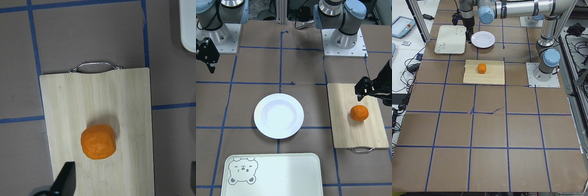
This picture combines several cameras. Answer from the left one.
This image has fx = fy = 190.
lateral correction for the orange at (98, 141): Left.
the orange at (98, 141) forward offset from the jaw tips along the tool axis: 0.205 meters.
